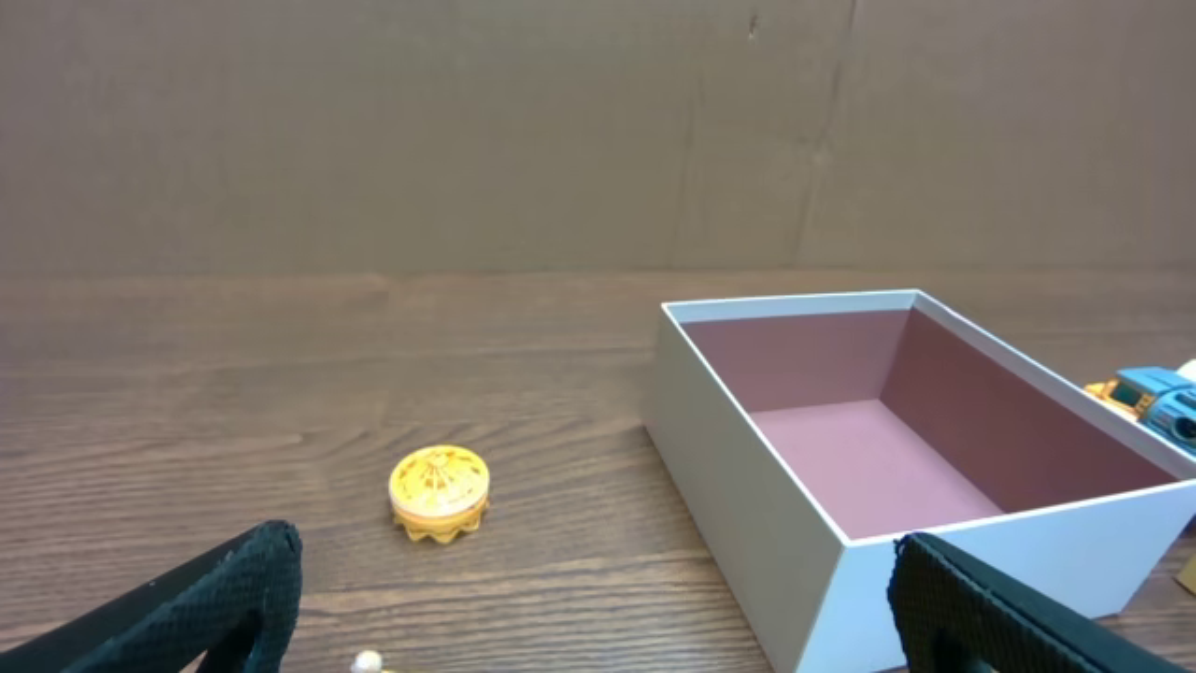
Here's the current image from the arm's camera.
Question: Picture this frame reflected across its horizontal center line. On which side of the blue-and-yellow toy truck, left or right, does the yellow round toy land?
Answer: Left.

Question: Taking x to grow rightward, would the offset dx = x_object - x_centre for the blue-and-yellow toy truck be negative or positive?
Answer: Positive.

